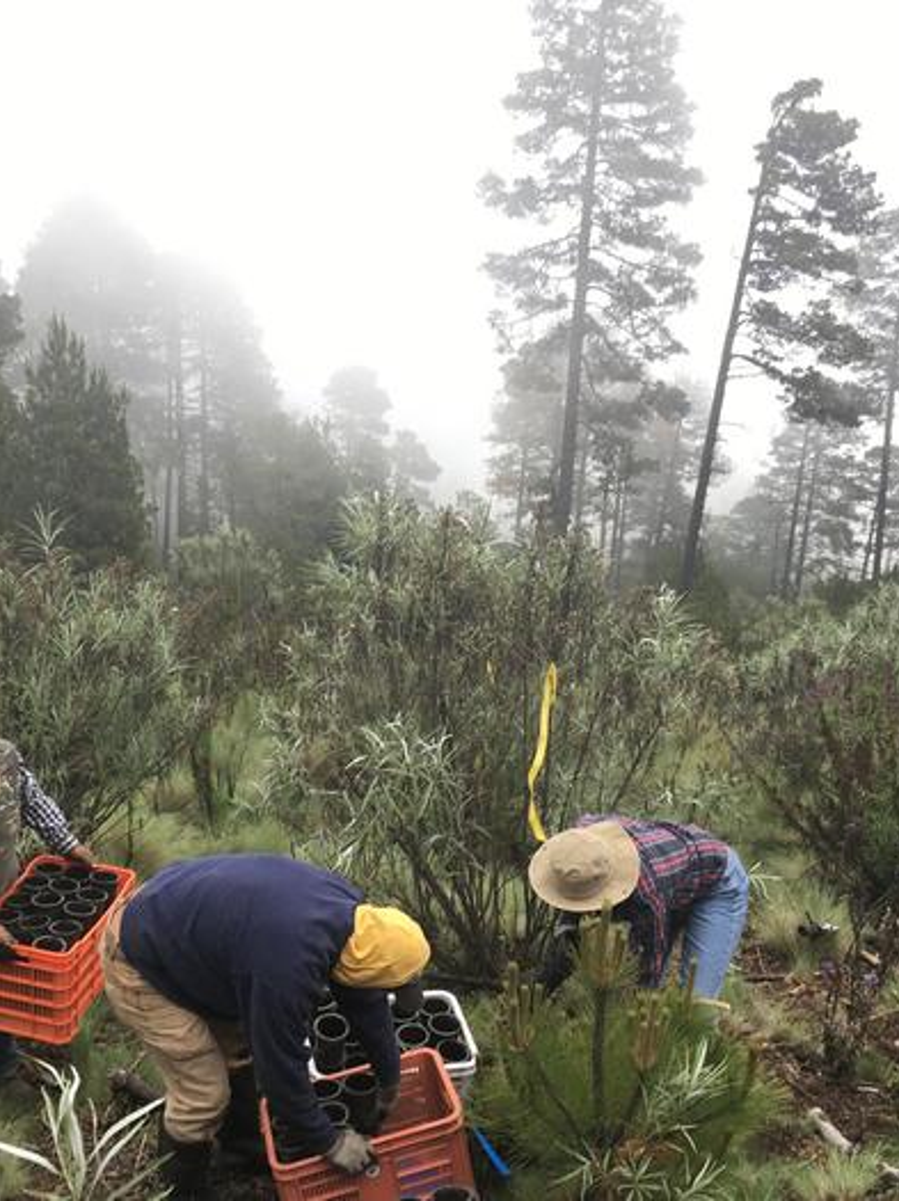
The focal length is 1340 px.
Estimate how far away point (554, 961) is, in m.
4.850
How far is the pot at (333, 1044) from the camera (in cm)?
407.0
